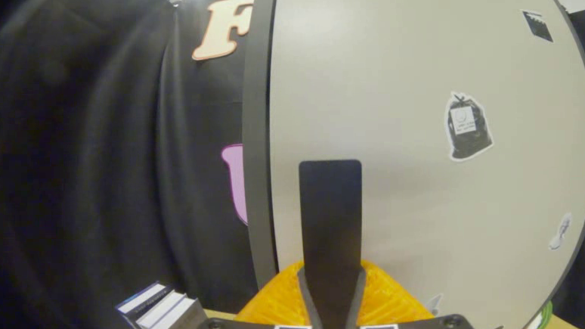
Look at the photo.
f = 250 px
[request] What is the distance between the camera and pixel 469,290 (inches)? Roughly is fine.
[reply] About 5 in
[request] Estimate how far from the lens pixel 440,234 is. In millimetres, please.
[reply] About 139 mm
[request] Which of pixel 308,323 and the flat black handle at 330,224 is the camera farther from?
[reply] The flat black handle at 330,224
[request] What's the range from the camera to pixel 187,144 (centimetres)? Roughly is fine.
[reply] About 63 cm
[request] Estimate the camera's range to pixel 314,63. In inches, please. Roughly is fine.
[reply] About 6 in
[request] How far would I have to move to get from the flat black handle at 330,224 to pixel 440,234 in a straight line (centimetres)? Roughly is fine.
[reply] About 9 cm
